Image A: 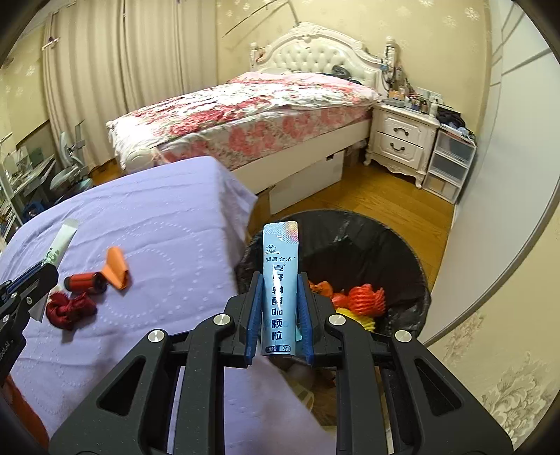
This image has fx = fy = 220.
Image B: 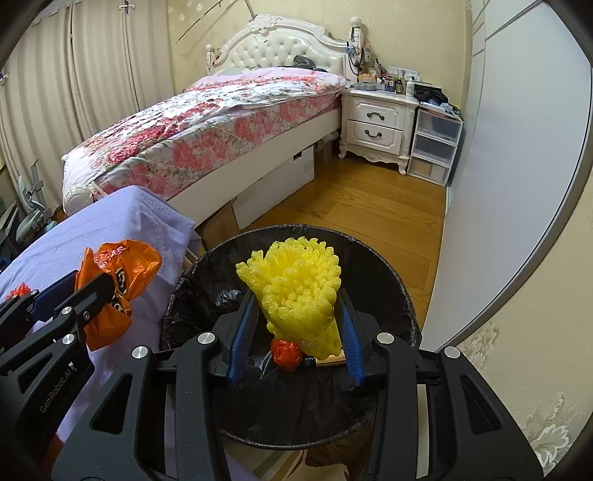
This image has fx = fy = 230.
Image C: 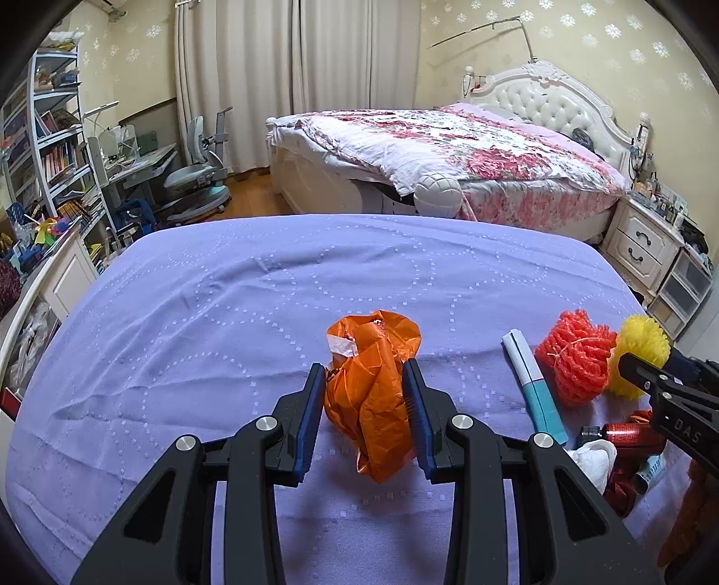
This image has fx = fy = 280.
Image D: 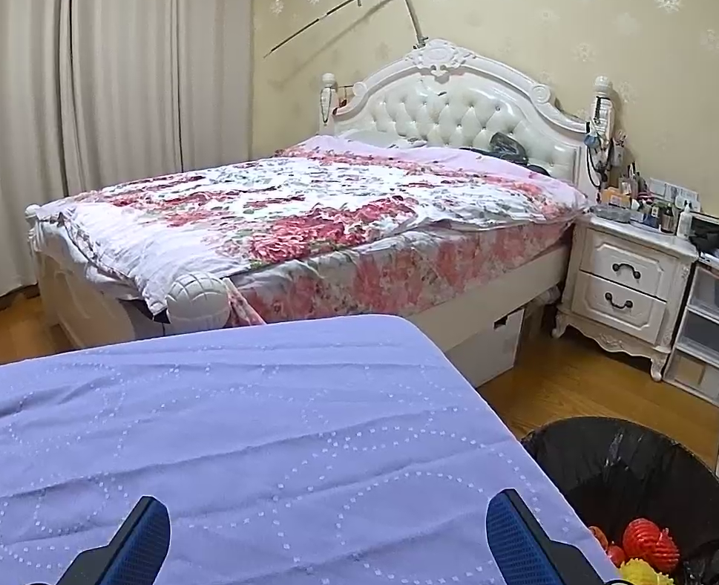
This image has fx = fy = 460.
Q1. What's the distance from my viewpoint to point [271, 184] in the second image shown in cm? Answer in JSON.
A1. {"answer_cm": 115.4}

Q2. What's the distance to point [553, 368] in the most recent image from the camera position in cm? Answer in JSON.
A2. {"answer_cm": 163.1}

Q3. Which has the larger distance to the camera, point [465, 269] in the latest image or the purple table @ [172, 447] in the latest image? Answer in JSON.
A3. {"answer": "point [465, 269] in the latest image"}

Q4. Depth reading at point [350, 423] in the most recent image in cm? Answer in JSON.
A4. {"answer_cm": 32.6}

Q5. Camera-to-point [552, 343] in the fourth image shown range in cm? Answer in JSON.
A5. {"answer_cm": 182.0}

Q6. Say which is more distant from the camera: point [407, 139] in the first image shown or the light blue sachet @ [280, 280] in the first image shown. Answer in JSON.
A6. {"answer": "point [407, 139] in the first image shown"}

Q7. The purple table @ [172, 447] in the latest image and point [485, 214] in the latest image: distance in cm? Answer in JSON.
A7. {"answer_cm": 110.4}

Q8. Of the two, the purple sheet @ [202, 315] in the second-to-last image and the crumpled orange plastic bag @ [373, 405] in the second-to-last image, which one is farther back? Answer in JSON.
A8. {"answer": "purple sheet"}

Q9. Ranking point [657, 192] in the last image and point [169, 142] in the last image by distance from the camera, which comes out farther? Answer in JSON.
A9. {"answer": "point [169, 142] in the last image"}

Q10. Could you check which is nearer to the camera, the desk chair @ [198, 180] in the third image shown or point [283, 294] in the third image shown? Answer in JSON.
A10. {"answer": "point [283, 294] in the third image shown"}

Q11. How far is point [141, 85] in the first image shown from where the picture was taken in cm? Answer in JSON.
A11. {"answer_cm": 183.4}

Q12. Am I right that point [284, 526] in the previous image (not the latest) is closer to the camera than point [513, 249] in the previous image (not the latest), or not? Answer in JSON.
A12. {"answer": true}

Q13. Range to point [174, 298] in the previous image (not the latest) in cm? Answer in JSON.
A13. {"answer_cm": 21.8}

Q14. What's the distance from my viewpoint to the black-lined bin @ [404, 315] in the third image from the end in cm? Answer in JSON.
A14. {"answer_cm": 20.8}

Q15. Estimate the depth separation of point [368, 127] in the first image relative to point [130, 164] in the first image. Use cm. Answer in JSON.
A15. {"answer_cm": 102.1}

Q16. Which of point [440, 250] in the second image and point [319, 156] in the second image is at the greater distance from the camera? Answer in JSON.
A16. {"answer": "point [319, 156] in the second image"}

